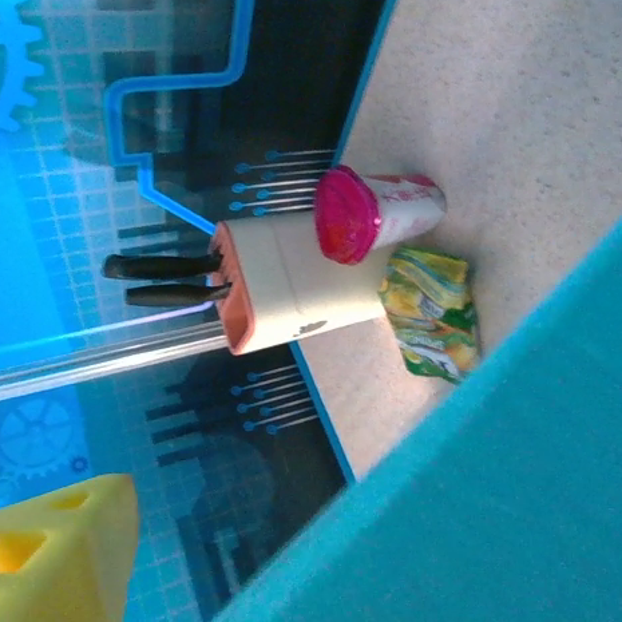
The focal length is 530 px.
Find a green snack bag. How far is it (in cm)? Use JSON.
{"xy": [424, 290], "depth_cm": 50.4}
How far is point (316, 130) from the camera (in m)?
0.694
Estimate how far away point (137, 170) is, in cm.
64.9
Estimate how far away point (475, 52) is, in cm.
44.8
